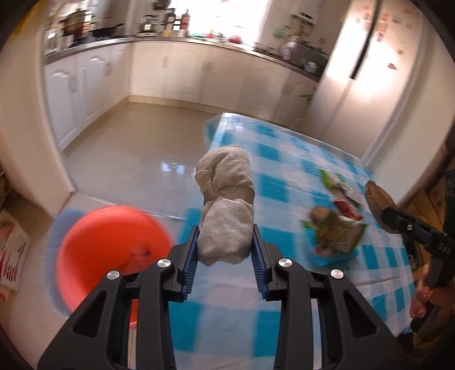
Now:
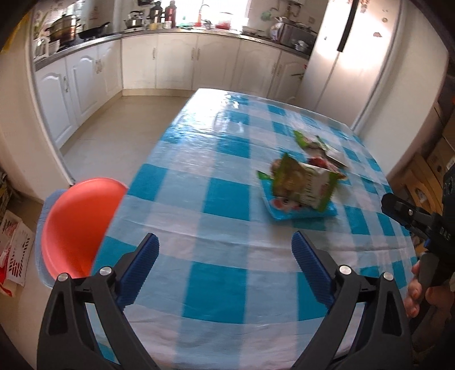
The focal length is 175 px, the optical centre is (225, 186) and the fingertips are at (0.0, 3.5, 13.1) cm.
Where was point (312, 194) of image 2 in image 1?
[346, 242]
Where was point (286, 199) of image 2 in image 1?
[324, 247]
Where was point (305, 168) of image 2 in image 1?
[343, 222]
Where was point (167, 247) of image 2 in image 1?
[233, 301]
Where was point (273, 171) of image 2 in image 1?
[312, 219]
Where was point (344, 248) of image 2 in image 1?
[363, 283]
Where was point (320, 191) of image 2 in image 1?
[352, 239]
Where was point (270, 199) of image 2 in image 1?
[313, 248]
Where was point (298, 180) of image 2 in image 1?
[337, 233]
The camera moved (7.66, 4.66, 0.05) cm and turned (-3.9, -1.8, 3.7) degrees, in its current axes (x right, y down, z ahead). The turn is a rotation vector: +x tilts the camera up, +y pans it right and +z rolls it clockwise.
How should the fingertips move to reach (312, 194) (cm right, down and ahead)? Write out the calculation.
Same point in image 1: (346, 242)
Lens distortion: too large to triangulate
Depth ≈ 19.7 cm
Right of the camera ≈ 10.8 cm
Down from the camera ≈ 1.1 cm
From the fingertips = (right, down, depth) - fingertips = (10.8, 1.1, 19.7) - (0.0, 3.5, 13.1) = (10.8, -2.4, 6.6) cm
Would closing now pinch that exact spot? no
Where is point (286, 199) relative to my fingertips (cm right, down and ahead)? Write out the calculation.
Same point in image 1: (324, 247)
Lens distortion: too large to triangulate
Depth ≈ 21.1 cm
Right of the camera ≈ 7.7 cm
Down from the camera ≈ 1.7 cm
From the fingertips = (right, down, depth) - fingertips = (7.7, 1.7, 21.1) - (0.0, 3.5, 13.1) = (7.7, -1.8, 8.0) cm
Would closing now pinch that exact spot? no
